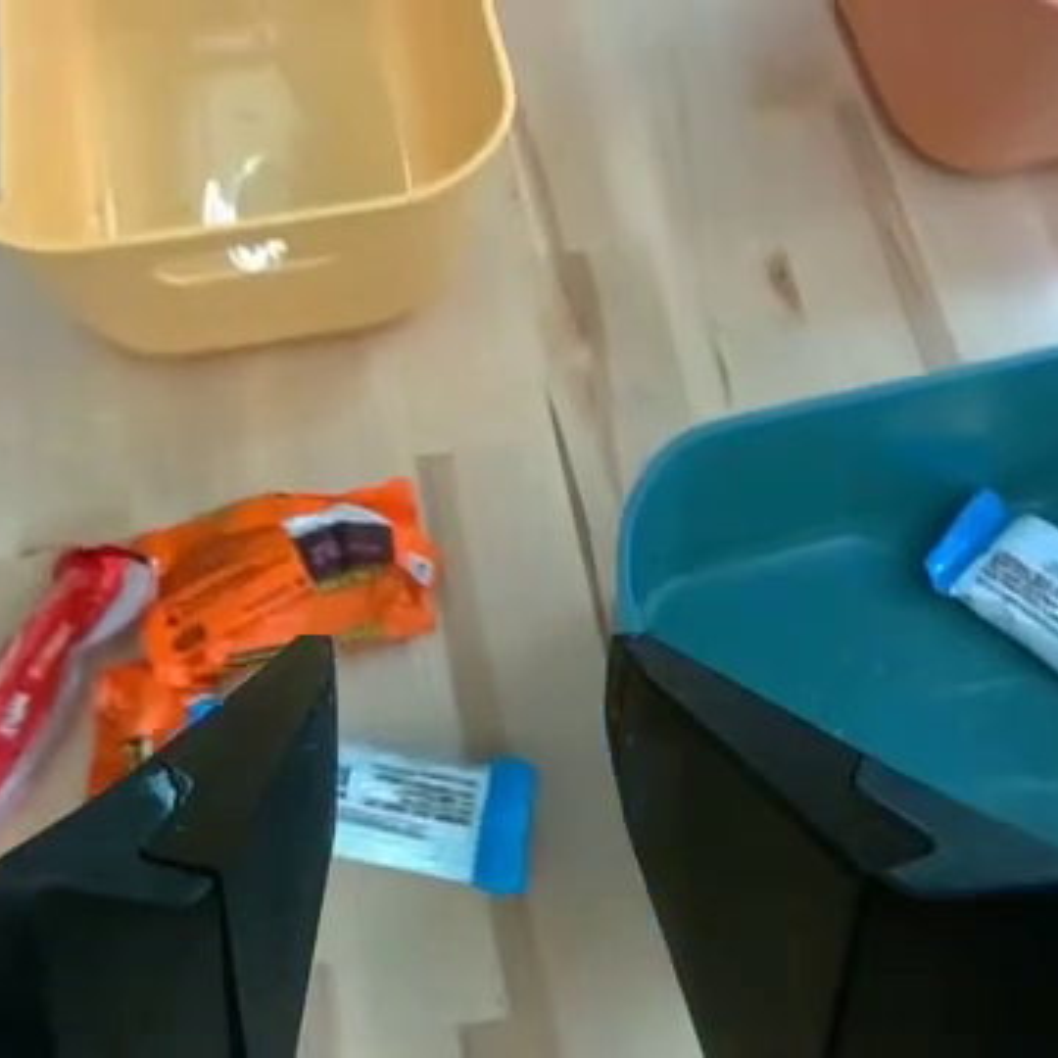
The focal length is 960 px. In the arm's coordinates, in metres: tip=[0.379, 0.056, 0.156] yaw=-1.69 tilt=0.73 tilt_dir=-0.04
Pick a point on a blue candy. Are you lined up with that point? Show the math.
Blue candy: pixel (418, 809)
Spot straight below the gripper: (488, 800)
Gap right in the picture ≈ -0.018 m
Gap up in the picture ≈ -0.003 m
Picture right, in the arm's axes = (cos(yaw), sin(yaw)) = (cos(-1.69), sin(-1.69)) = (-0.119, -0.993)
Picture up, in the arm's axes = (-sin(yaw), cos(yaw)) = (0.993, -0.119)
Move = gap right × picture right + gap up × picture up = -0.018 × (-0.119, -0.993) + (-0.003) × (0.993, -0.119) = (-0.001, 0.018) m
Goal = tip + move = (0.379, 0.056) + (-0.001, 0.018) = (0.378, 0.074) m
Length of the move = √((-0.001)² + 0.018²) = 0.018 m
Lined up (within 0.02 m)? 0.018 < 0.02, so yes
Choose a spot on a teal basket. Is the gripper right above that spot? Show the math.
Teal basket: pixel (853, 530)
Spot straight below the gripper: (488, 800)
Gap right in the picture ≈ 0.106 m
Gap up in the picture ≈ 0.075 m
Picture right, in the arm's axes = (cos(yaw), sin(yaw)) = (cos(-1.69), sin(-1.69)) = (-0.119, -0.993)
Picture up, in the arm's axes = (-sin(yaw), cos(yaw)) = (0.993, -0.119)
Move = gap right × picture right + gap up × picture up = 0.106 × (-0.119, -0.993) + 0.075 × (0.993, -0.119) = (0.062, -0.114) m
Goal = tip + move = (0.379, 0.056) + (0.062, -0.114) = (0.441, -0.058) m
Length of the move = √(0.062² + (-0.114)²) = 0.130 m
Lined up (within 0.02 m)? 0.130 ≥ 0.02, so no
